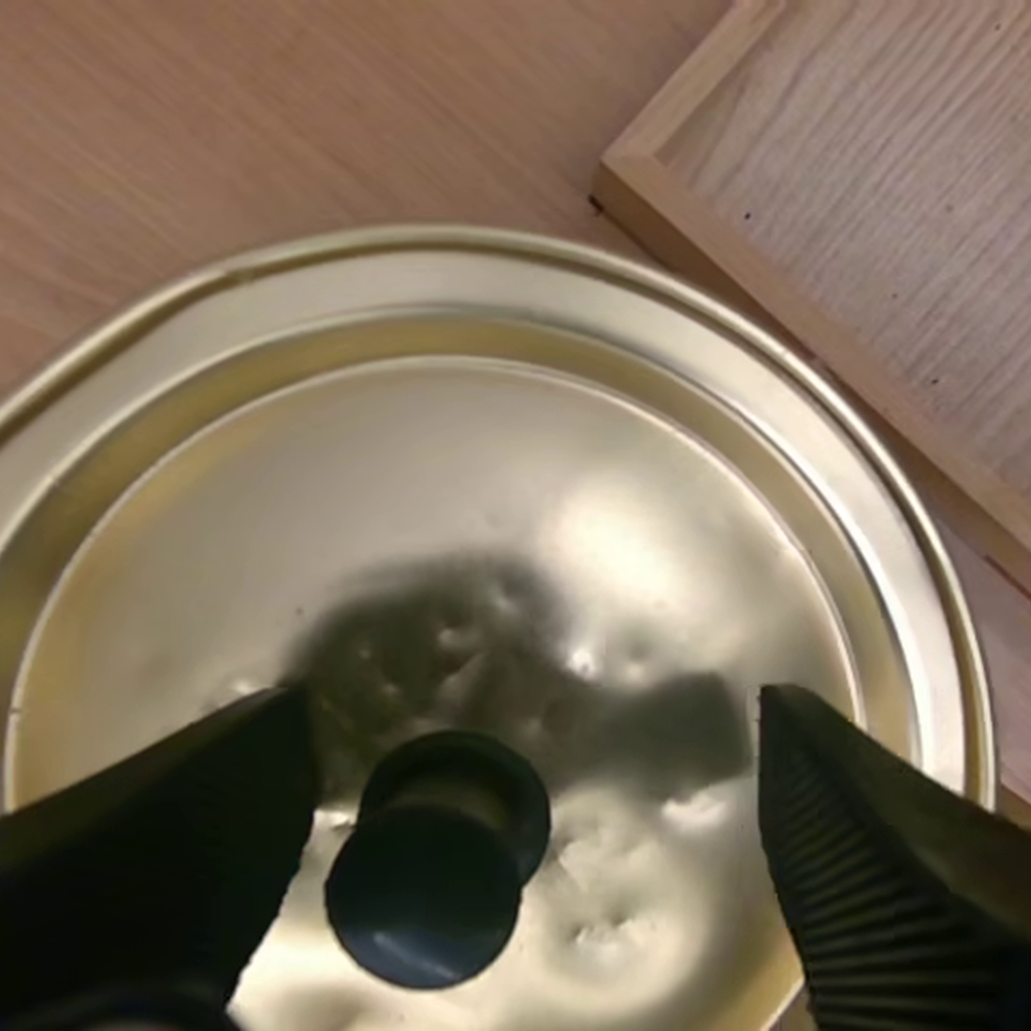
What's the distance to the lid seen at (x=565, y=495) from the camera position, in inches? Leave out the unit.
5.0

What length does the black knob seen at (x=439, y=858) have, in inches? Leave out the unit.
1.3

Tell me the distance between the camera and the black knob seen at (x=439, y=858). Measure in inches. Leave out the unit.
3.9

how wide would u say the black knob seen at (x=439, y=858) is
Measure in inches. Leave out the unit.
0.8

